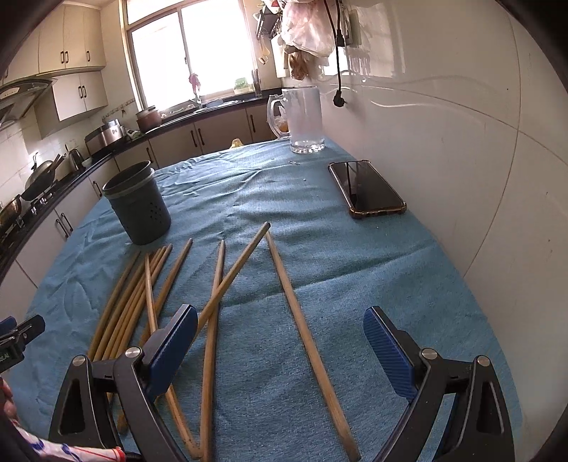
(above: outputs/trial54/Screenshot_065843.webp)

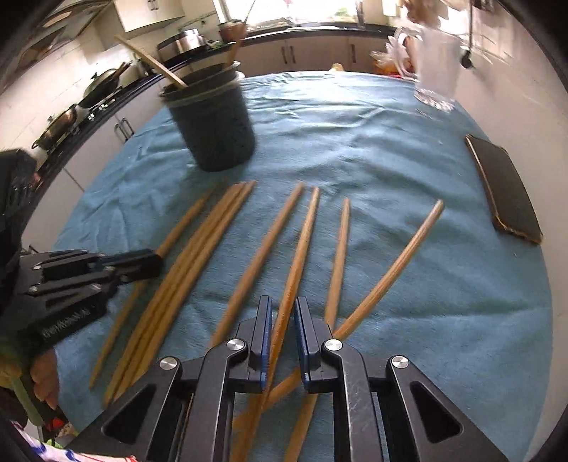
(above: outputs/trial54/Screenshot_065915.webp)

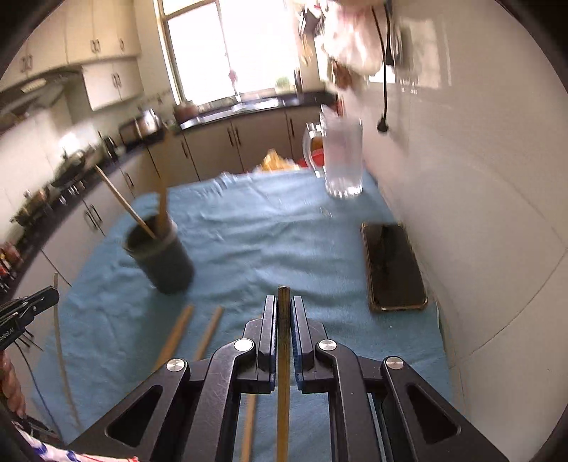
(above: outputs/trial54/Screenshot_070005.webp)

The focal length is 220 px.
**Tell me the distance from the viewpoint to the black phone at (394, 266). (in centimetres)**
That's 27.2 cm.

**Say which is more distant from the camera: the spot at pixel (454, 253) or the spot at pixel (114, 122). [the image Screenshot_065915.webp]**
The spot at pixel (114, 122), by depth.

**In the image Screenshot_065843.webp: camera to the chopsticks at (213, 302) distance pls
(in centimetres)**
It's roughly 17.8 cm from the lens.

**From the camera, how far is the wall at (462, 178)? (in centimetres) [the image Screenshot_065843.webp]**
It's roughly 23.9 cm from the lens.

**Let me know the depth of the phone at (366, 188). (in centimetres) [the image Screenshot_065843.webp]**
It's roughly 28.7 cm from the lens.

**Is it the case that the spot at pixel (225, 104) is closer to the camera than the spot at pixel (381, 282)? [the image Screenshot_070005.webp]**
No.

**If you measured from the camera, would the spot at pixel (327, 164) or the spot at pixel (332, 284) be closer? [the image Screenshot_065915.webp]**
It looks like the spot at pixel (332, 284) is nearer.

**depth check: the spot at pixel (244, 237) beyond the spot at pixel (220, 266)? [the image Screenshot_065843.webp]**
Yes.

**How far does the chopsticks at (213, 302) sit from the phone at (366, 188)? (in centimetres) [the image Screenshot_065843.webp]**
~24.7 cm

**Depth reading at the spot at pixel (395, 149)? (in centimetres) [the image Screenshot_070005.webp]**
Maybe 50.9 cm.

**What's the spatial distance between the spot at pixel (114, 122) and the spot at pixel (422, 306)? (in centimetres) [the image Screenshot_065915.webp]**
It comes to 130.3 cm.

